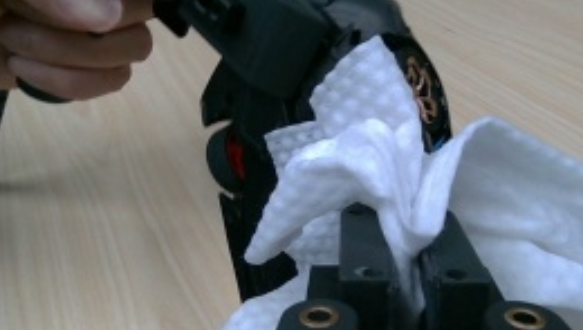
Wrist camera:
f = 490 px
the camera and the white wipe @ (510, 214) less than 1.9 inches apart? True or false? False
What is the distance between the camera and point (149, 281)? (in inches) 9.4 inches
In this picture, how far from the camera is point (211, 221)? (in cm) 26.4 centimetres
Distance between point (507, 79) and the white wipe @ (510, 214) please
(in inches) 9.9 inches
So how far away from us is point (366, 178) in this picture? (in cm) 8.8 centimetres
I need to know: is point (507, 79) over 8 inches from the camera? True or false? True
